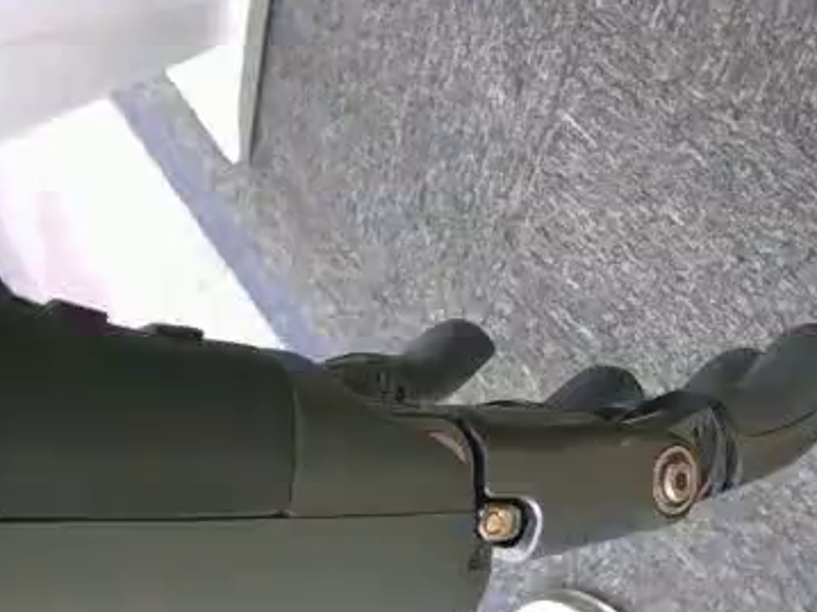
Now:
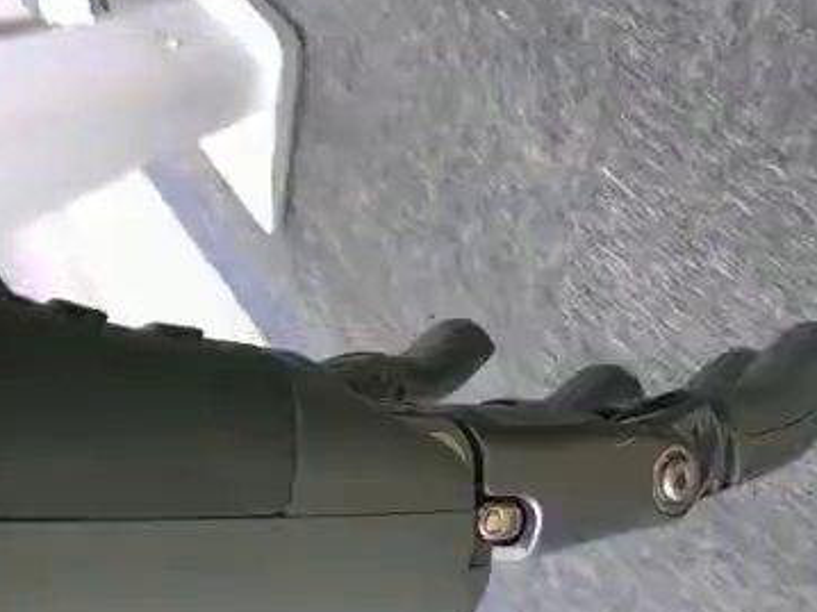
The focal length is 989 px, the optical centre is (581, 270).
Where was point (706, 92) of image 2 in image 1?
[666, 43]
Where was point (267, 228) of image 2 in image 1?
[234, 160]
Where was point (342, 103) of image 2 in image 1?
[310, 37]
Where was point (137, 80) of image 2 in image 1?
[103, 5]
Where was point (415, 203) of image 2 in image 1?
[380, 140]
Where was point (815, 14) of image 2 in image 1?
out of view
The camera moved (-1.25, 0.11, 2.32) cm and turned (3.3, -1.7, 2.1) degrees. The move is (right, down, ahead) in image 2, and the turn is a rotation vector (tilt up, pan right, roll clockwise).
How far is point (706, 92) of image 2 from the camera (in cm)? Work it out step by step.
Same point in image 1: (666, 43)
Lens distortion: small
Without the rotation = (666, 43) rotated by (-3.3, 1.7, -2.1) degrees = (687, 98)
Parallax in x = 687 - 706 = -19 px
Pixels from centre = 687 - 581 = 106 px
Depth = (focal length · move right - pixels from centre · move ahead) / parallax = (989 · (-1.25) - 106 · 2.32) / (-19) = (-1236.25 - 245.92) / (-19) = -1482.17 / (-19) = 78.0 cm
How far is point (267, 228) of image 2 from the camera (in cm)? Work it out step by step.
Same point in image 1: (234, 160)
Lens distortion: small
Without the rotation = (234, 160) rotated by (-3.3, 1.7, -2.1) degrees = (265, 230)
Parallax in x = 265 - 267 = -2 px, too small to triangulate
Depth ≈ 143.0 cm
